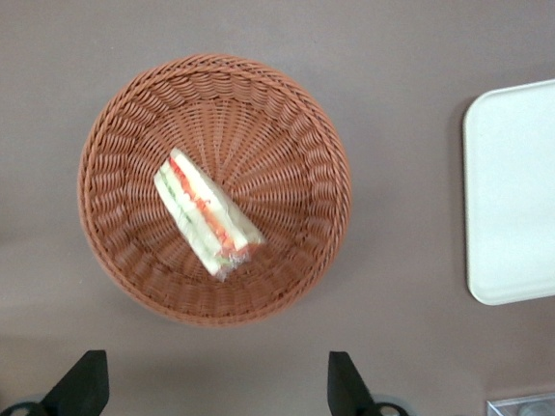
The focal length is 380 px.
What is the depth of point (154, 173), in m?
0.430
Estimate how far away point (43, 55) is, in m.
0.412
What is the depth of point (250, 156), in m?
0.426
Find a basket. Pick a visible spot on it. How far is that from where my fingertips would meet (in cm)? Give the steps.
Where the fingertips would meet: pixel (221, 356), depth ~ 16.3 cm
Basket: pixel (260, 135), depth ~ 42.3 cm
Ahead = object depth - fingertip depth = 42.3 - 16.3 = 26.0 cm
Right of the fingertips ~ 2.5 cm
Down from the fingertips ~ -16.7 cm
Total distance = sqrt(ahead**2 + right**2 + down**2) = sqrt(26.0**2 + 2.5**2 + (-16.7)**2) = 31.0 cm
